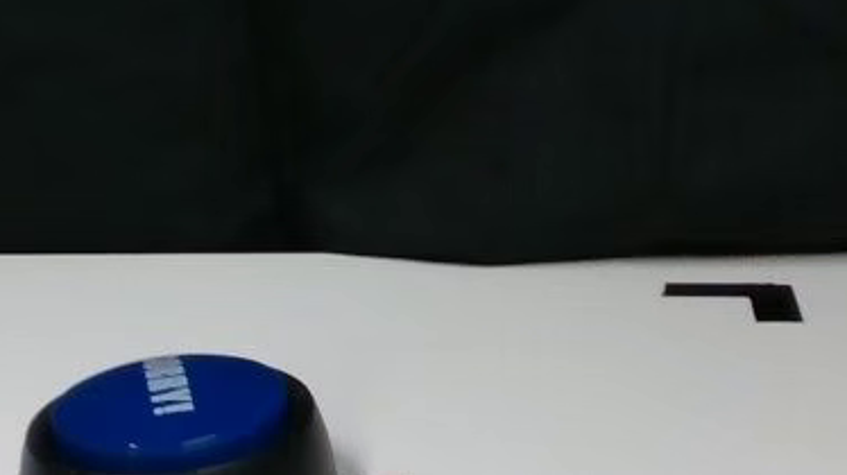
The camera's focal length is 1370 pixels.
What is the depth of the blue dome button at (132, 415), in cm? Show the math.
Real size ~ 6.4 cm
Edges: (50, 415), (286, 415)
Apparent size = 286 - 50 = 236 px
Distance = focal length * real size / apparent size = 1370 * 6.4 / 236 = 37.2 cm
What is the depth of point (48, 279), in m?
0.59
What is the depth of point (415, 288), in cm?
55.0
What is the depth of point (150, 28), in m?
0.58
